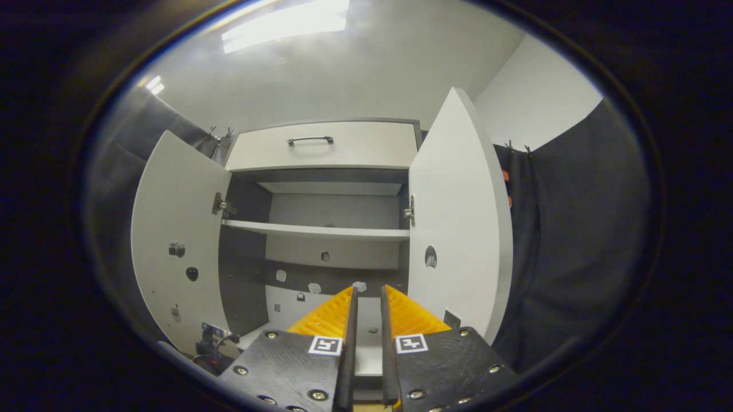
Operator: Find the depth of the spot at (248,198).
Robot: 49.5 cm
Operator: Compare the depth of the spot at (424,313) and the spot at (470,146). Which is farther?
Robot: The spot at (470,146)
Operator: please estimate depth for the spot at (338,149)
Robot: 39.4 cm
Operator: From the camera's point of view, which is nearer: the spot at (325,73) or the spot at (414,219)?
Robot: The spot at (414,219)
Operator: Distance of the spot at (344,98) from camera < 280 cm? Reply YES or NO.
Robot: YES
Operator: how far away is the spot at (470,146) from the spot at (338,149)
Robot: 31.5 cm
